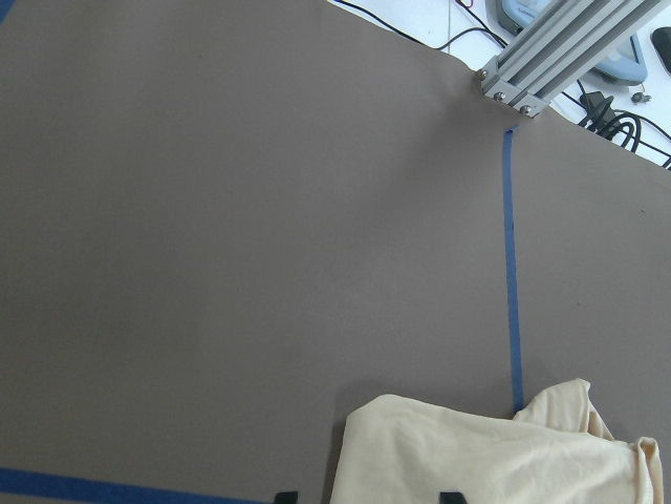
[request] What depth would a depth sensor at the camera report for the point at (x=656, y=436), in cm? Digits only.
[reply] 40.8
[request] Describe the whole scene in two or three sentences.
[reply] A plain grey-brown tabletop marked with strips of blue tape fills most of the view, and a cream-coloured cloth lies crumpled at the bottom right. At the top right, a silver metal beam stands at the table's edge. Beyond it are black cables and some pale grey equipment on a white surface.
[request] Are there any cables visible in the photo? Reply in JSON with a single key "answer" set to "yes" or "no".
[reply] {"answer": "yes"}
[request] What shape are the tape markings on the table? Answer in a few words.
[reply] Long, narrow straight strips
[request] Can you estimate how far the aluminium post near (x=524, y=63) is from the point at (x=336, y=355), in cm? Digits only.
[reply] 31.2
